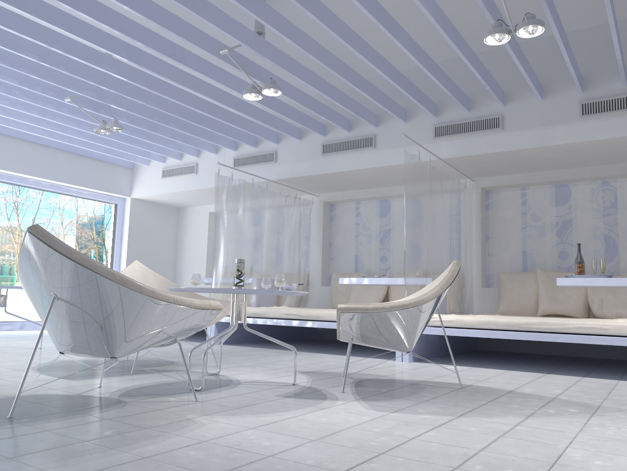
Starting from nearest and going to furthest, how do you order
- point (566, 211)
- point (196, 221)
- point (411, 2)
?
point (411, 2), point (566, 211), point (196, 221)

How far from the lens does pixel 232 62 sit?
4.65 m

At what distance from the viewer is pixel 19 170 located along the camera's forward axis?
6968 millimetres

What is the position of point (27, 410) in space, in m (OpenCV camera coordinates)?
(-1.18, 0.72, 2.23)

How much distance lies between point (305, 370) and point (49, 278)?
2053mm

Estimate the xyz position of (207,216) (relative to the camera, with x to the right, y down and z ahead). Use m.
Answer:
(-1.73, -0.30, 8.84)

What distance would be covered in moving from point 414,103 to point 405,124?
0.25 metres

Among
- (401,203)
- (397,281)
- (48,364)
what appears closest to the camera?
(48,364)

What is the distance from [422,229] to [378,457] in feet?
11.7

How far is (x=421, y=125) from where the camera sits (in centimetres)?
584

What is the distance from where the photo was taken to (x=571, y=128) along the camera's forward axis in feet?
16.4

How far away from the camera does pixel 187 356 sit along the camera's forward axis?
455 centimetres

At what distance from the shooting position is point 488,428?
2.16m

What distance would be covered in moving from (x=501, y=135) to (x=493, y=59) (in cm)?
80

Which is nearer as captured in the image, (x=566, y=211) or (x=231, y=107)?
(x=231, y=107)

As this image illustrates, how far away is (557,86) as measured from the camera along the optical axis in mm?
5120

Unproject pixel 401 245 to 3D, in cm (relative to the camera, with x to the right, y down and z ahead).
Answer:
(115, 12, 711)

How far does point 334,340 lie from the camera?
7.07 m

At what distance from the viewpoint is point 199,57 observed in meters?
4.80

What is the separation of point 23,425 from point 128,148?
6060 millimetres

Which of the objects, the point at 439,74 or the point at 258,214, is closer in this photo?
the point at 439,74

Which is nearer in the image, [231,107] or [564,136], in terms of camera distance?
[564,136]

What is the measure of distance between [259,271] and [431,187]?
2322 millimetres
